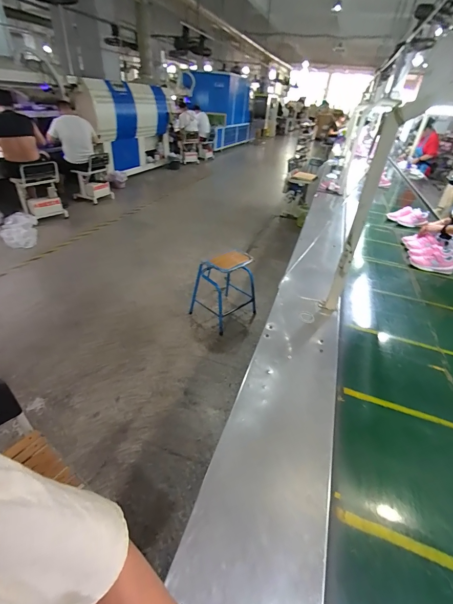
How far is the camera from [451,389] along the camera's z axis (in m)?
0.964

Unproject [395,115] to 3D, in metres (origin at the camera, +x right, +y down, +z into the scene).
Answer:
(0.458, -0.507, 0.769)

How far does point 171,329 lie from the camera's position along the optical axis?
6.349 feet

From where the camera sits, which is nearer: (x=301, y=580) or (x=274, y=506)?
(x=301, y=580)

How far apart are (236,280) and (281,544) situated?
6.490ft

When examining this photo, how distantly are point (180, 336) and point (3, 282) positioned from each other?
1.456m

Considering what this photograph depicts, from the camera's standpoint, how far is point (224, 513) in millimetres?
607

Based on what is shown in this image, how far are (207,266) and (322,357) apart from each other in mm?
1060

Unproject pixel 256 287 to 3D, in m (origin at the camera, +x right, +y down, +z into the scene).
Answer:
(0.245, -0.123, 2.352)

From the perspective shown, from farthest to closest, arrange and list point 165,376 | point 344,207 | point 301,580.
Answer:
point 344,207
point 165,376
point 301,580

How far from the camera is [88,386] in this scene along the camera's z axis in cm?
154.6

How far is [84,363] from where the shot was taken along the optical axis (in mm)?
1664

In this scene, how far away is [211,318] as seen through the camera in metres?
2.012

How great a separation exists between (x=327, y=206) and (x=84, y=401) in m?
2.188

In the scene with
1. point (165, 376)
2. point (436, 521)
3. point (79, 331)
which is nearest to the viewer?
point (436, 521)

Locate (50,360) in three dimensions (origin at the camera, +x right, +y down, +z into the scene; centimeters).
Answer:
(-99.9, 32.6, 164.9)

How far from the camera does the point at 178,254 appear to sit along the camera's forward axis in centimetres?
264.4

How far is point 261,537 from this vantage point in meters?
0.581

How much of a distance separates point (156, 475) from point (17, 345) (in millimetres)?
1150

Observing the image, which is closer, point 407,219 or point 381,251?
point 381,251

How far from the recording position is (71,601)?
230 mm

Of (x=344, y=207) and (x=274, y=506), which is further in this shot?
(x=344, y=207)

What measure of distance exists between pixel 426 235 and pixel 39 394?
89.34 inches
